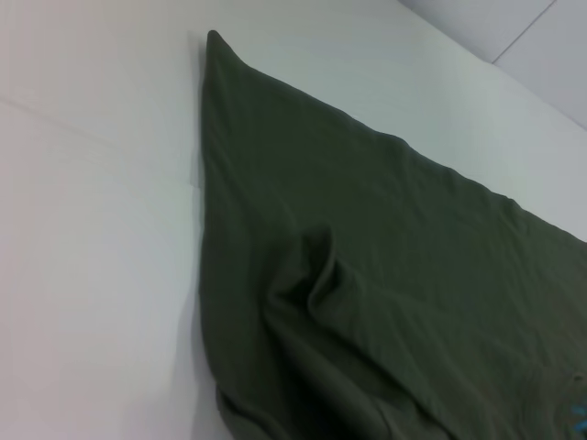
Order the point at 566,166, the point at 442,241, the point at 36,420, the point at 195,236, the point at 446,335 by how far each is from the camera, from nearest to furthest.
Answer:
the point at 36,420 < the point at 195,236 < the point at 446,335 < the point at 442,241 < the point at 566,166

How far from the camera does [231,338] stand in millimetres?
266

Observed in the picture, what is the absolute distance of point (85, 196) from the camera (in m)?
0.27

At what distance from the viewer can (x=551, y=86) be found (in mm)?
916

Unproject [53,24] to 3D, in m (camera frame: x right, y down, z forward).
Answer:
(-0.140, -0.119, 0.337)

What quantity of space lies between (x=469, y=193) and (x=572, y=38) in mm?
489

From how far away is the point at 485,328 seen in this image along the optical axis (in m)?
0.40

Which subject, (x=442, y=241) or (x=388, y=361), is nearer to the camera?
(x=388, y=361)

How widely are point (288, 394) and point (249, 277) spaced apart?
64 millimetres

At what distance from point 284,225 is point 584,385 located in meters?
0.28

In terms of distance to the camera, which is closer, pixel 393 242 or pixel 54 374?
pixel 54 374

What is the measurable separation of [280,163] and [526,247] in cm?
27.9

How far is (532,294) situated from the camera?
47.6 cm

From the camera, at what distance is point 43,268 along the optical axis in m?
0.23

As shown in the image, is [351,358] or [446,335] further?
[446,335]

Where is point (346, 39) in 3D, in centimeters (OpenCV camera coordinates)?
(6.2, -19.6, 59.7)

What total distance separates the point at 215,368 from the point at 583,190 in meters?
0.68

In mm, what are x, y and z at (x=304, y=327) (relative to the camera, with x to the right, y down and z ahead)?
(9, 55, 297)

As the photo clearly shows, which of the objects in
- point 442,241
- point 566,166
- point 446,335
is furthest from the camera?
point 566,166

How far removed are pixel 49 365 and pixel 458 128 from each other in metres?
0.53

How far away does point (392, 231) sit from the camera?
0.41 m

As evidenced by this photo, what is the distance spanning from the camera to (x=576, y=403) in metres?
0.41

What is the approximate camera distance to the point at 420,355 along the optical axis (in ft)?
1.11
